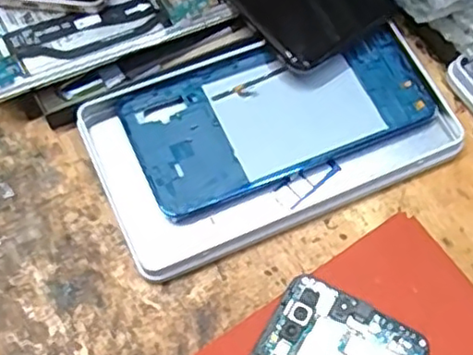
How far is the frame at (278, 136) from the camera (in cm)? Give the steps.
Opposite edges: (141, 168), (413, 64)
Physical size ≈ 15.3 cm
Apparent size = sqrt((413 - 141)^2 + (168 - 64)^2) = 291 px
Focal length ≈ 650 px
Distance = focal length * physical size / apparent size = 650 * 15.3 / 291 = 34.2 cm
